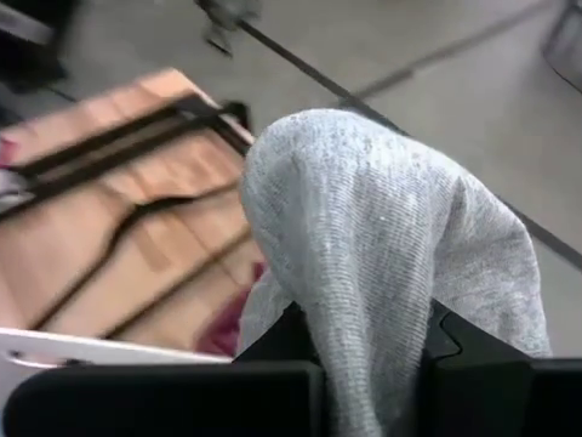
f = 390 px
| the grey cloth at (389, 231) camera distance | 74 millimetres |
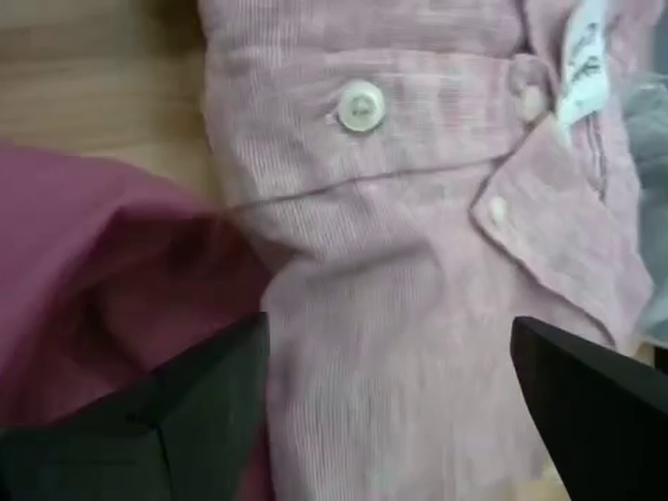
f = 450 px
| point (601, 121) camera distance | 189 millimetres |
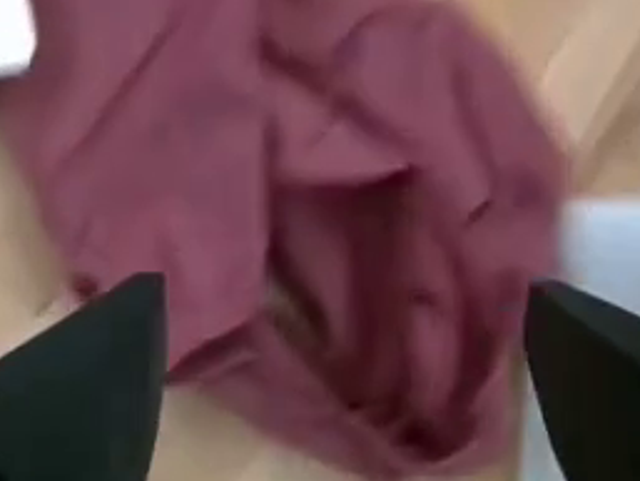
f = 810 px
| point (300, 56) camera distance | 242 millimetres |
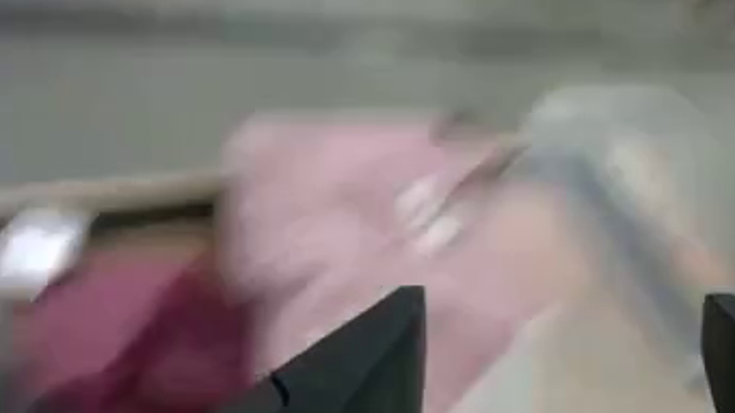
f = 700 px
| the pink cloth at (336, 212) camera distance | 501 millimetres |
